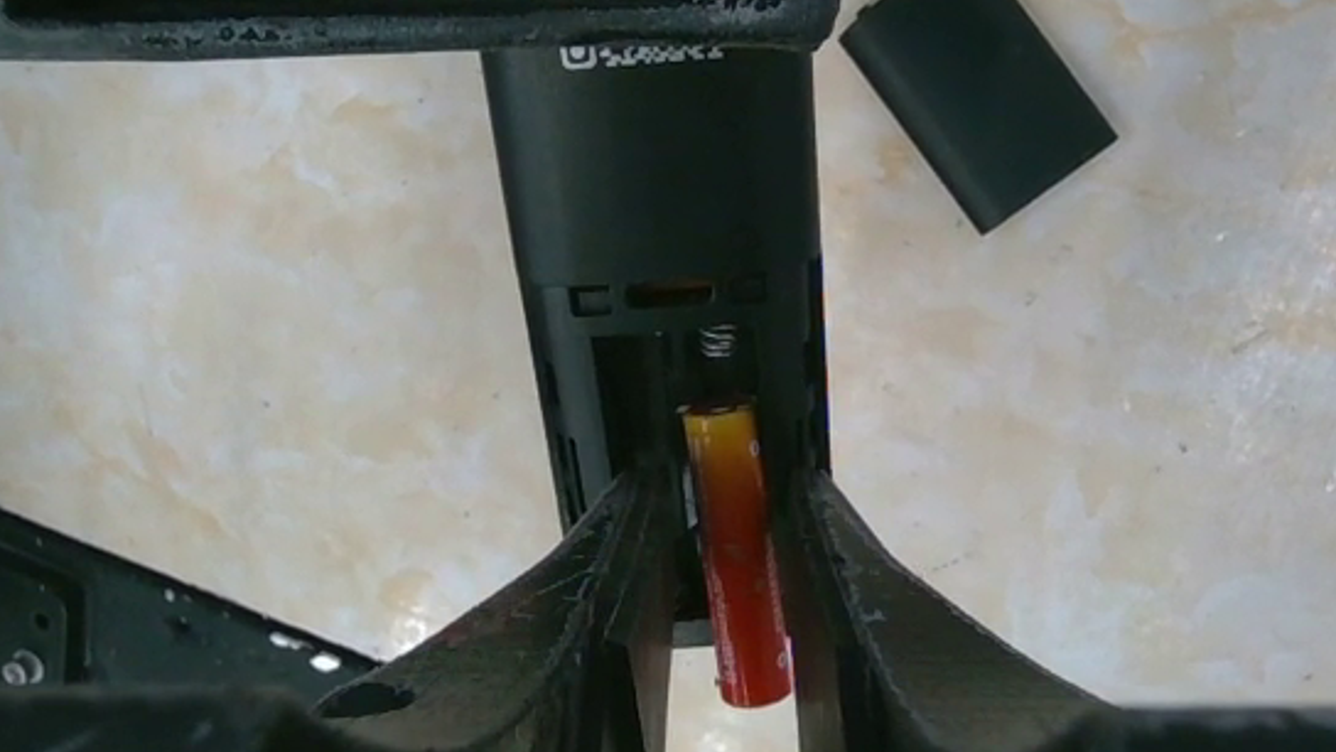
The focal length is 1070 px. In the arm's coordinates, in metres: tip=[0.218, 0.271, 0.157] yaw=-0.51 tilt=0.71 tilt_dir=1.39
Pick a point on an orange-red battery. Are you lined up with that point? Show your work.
Orange-red battery: at (755, 674)
Going straight down, the gripper lands at: (723, 485)
Gap right in the picture ~ 0.006 m
Gap up in the picture ~ -0.027 m
Picture right, in the arm's axes = (cos(yaw), sin(yaw)) = (cos(-0.51), sin(-0.51)) = (0.873, -0.488)
Picture up, in the arm's axes = (-sin(yaw), cos(yaw)) = (0.488, 0.873)
Move = gap right * picture right + gap up * picture up = 0.006 * (0.873, -0.488) + (-0.027) * (0.488, 0.873) = (-0.008, -0.026) m
Goal = tip + move = (0.218, 0.271) + (-0.008, -0.026) = (0.210, 0.245) m
Length of the move = sqrt((-0.008)**2 + (-0.026)**2) = 0.027 m
Lined up (within 0.02 m)? 0.027 >= 0.02, so no
